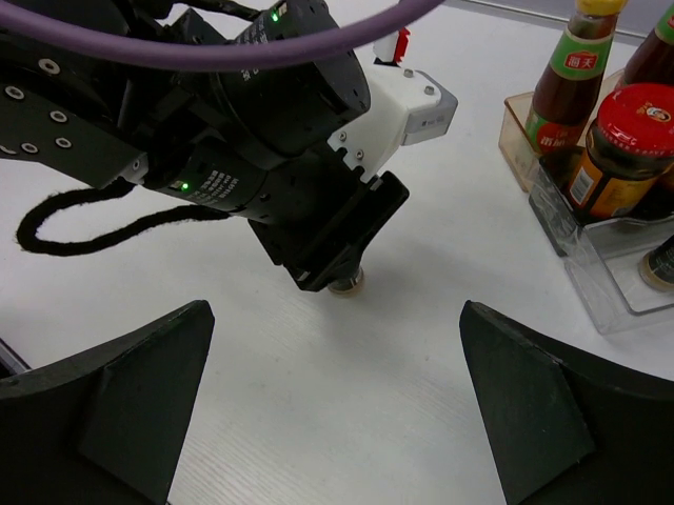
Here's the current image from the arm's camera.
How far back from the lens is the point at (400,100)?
Approximately 23.1 cm.
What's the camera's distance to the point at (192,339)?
It's 13.0 cm away.
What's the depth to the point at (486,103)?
50.1 cm.
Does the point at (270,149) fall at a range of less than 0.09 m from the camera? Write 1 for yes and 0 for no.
0
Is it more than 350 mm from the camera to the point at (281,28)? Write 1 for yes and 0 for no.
0
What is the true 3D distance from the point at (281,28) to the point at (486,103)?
About 41.7 cm apart.
